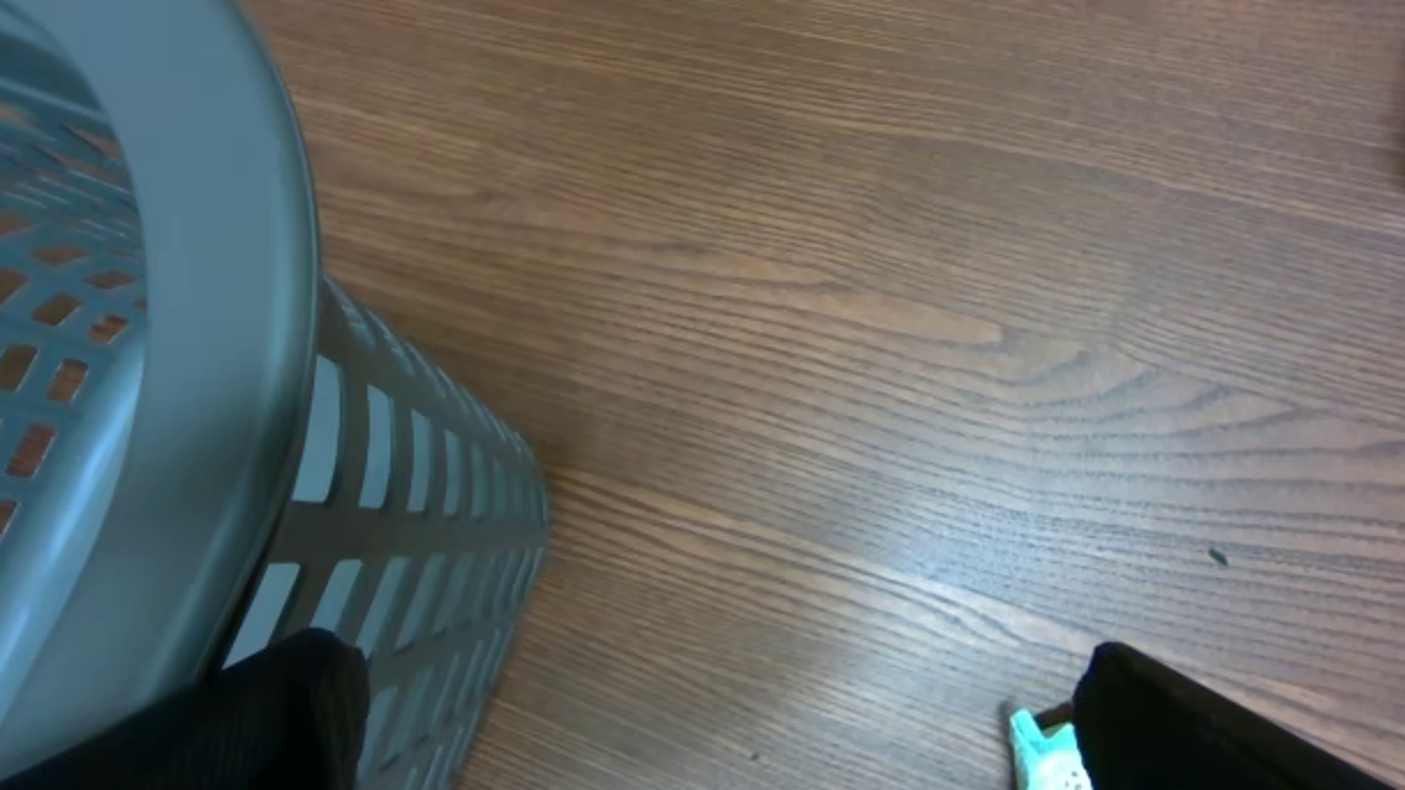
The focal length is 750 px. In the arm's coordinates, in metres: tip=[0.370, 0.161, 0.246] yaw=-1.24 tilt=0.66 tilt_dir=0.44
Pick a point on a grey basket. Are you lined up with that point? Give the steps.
Grey basket: at (227, 442)
Where the gripper would land if it went straight down: (760, 594)
Error right in the image ≈ -0.050 m
Error up in the image ≈ 0.027 m
Image right, in the arm's axes = (cos(yaw), sin(yaw)) = (cos(-1.24), sin(-1.24)) = (0.325, -0.946)
Image up, in the arm's axes = (-sin(yaw), cos(yaw)) = (0.946, 0.325)
Move = error right * image right + error up * image up = -0.050 * (0.325, -0.946) + 0.027 * (0.946, 0.325) = (0.009, 0.056) m
Goal = tip + move = (0.370, 0.161) + (0.009, 0.056) = (0.379, 0.217) m
Distance to move = sqrt(0.009^2 + 0.056^2) = 0.057 m
Lined up (within 0.02 m)? 0.057 >= 0.02, so no
